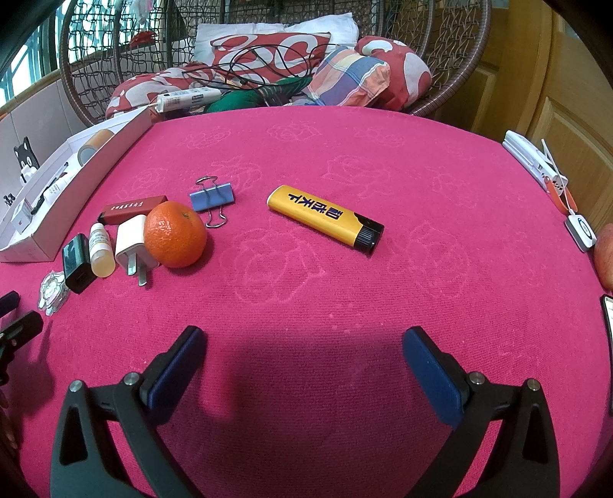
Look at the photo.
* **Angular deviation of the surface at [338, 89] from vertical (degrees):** 40 degrees
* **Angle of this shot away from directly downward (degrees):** 38 degrees
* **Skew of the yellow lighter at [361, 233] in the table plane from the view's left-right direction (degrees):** 32 degrees
